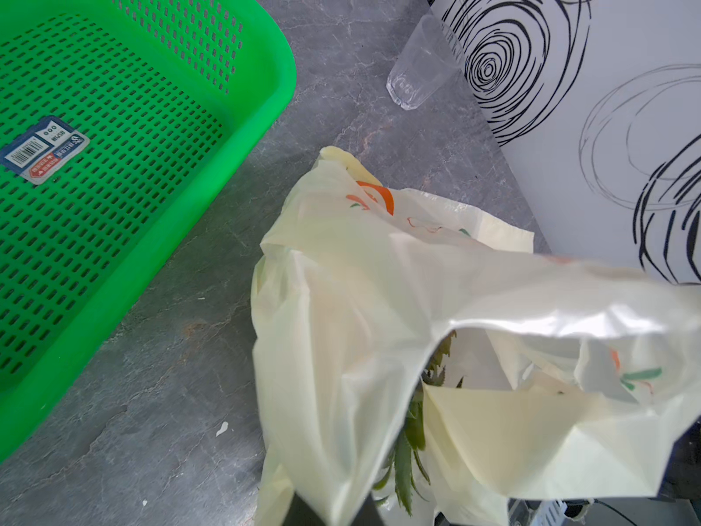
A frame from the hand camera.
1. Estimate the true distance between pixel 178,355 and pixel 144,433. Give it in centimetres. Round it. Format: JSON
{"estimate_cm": 6}
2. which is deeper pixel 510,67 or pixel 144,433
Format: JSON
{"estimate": "pixel 510,67"}
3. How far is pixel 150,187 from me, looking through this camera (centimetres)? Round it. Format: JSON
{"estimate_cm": 25}
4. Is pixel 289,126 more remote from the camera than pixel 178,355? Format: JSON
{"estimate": true}
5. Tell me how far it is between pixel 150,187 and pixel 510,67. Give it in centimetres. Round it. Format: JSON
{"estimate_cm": 69}
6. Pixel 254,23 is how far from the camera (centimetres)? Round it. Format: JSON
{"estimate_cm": 26}
